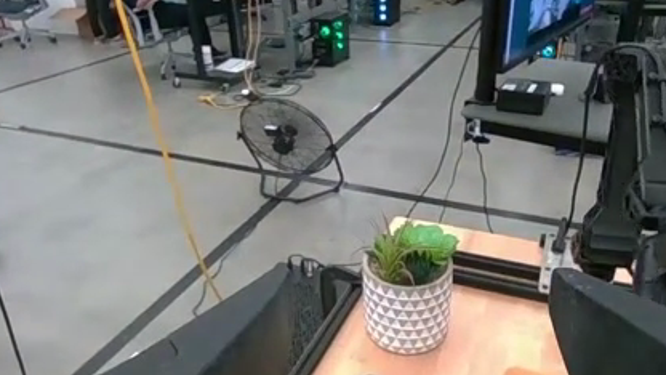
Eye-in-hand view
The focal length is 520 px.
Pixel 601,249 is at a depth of 0.757 m.
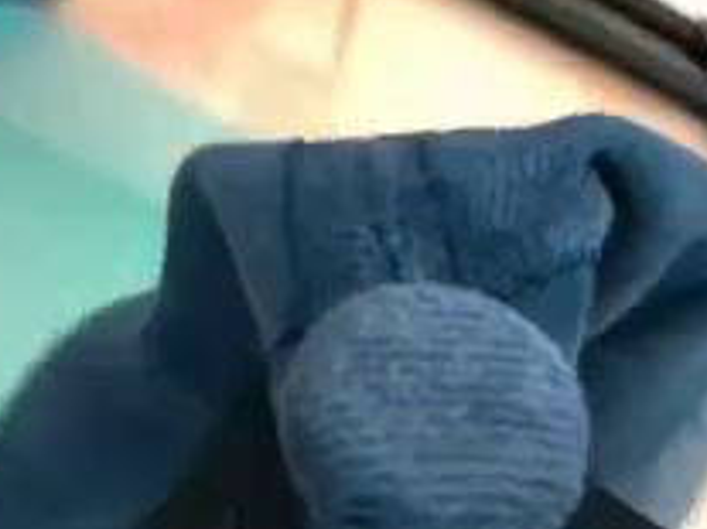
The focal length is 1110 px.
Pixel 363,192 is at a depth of 0.095 m.
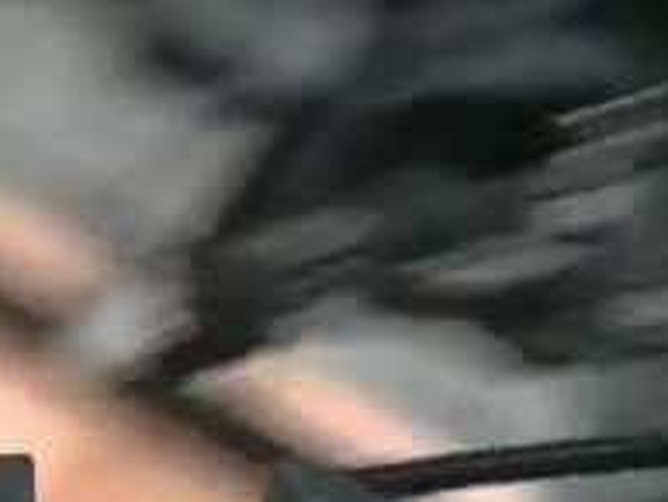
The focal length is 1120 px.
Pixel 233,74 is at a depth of 1.165 m.
